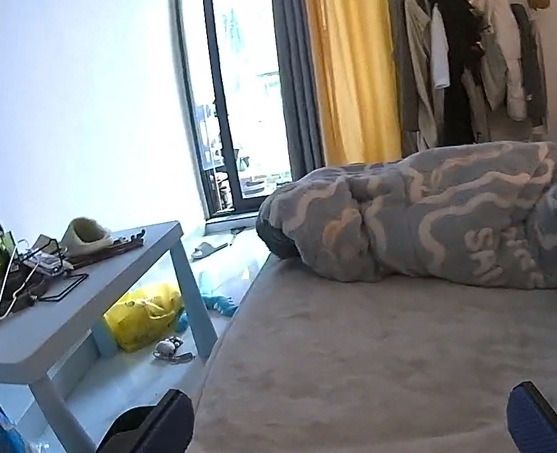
1. So how far away from us is the grey bed at (381,387) in this picture? I need it in feet. Tell me briefly.
1.1 feet from the camera.
2. If you measured straight from the surface at (435,298) to the surface at (235,11) with a ruler, what would you get? I need it in feet. Tell me briefly.
Estimated: 8.3 feet.
